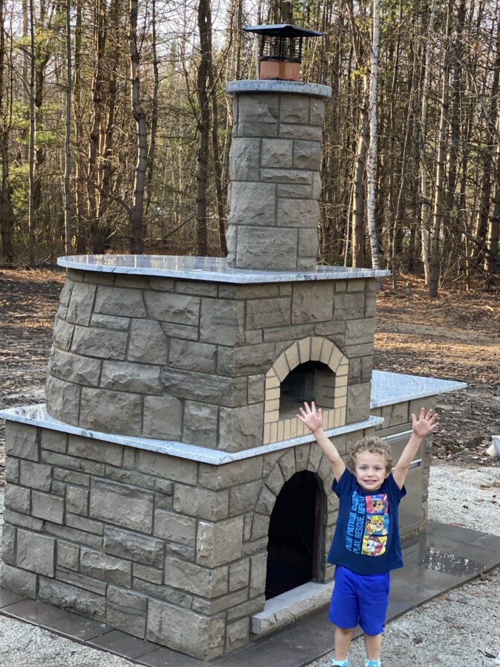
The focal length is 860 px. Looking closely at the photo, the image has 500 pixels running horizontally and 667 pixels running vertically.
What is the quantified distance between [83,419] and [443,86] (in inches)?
725

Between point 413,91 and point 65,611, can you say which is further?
point 413,91

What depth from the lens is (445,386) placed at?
7.82 m

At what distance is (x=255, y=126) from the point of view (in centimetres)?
576

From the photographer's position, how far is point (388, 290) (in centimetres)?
2363

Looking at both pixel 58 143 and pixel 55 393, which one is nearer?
pixel 55 393

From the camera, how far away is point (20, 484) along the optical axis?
20.3 ft

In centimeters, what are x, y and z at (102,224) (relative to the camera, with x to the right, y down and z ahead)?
(-381, -282, 2226)

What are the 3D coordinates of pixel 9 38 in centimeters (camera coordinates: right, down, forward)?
(-684, -839, 2461)

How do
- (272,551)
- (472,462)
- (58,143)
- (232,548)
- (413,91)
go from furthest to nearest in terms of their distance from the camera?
(58,143)
(413,91)
(472,462)
(272,551)
(232,548)

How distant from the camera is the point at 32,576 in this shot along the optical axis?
618 centimetres

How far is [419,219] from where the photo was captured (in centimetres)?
2377

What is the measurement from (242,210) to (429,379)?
3.18 m

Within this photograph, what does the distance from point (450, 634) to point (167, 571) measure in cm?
206

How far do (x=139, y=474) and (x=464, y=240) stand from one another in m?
21.2

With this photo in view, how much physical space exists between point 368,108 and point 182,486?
17.5 meters

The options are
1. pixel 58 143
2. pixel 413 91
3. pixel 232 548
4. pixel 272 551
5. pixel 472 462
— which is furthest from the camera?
pixel 58 143

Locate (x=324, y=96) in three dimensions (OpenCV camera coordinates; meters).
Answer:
(0.50, -1.60, 5.84)

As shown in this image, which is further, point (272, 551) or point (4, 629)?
point (272, 551)

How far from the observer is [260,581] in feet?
18.6

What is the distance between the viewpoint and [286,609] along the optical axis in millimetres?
5873

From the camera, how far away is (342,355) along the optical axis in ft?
20.0

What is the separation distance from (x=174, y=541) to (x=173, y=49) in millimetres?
21577
